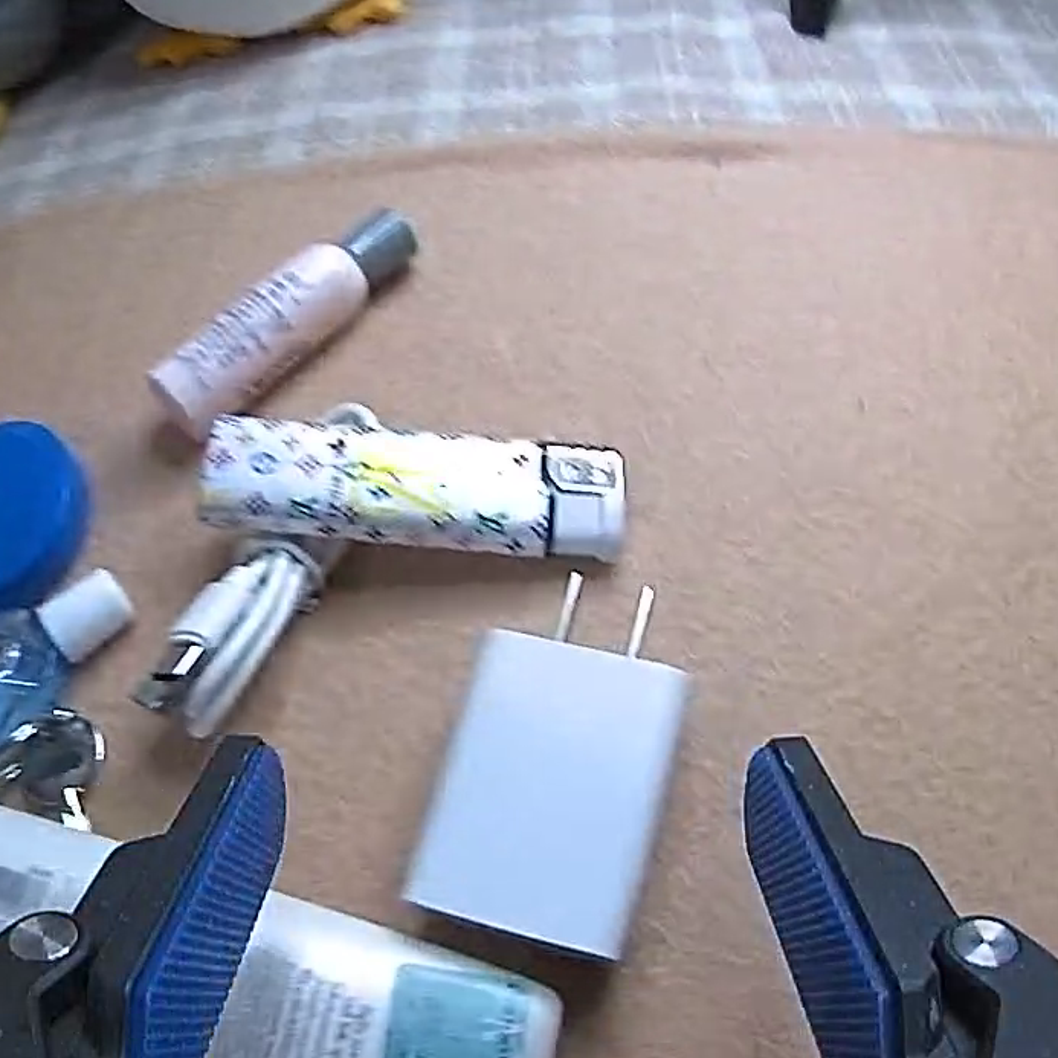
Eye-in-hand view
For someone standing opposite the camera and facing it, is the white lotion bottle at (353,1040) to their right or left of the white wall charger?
Right.
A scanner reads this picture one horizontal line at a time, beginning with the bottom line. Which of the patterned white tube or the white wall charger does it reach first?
The white wall charger.
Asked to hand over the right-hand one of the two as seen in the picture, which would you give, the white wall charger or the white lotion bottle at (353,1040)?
The white wall charger.
